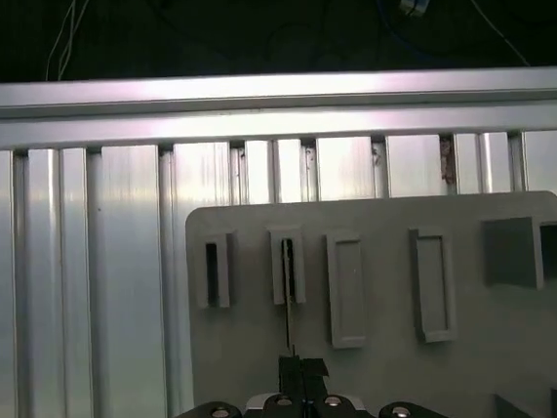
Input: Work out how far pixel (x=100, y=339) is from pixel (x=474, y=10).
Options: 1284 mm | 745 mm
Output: 1284 mm
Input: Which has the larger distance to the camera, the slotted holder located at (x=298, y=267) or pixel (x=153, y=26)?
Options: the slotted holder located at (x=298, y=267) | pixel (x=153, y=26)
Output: pixel (x=153, y=26)
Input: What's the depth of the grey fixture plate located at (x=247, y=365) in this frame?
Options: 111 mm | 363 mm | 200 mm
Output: 200 mm
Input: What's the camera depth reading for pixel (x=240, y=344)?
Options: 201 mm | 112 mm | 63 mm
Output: 201 mm
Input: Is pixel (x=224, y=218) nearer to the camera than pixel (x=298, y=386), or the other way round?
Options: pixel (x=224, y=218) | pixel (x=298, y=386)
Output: pixel (x=298, y=386)
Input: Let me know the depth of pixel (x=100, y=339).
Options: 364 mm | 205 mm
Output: 205 mm
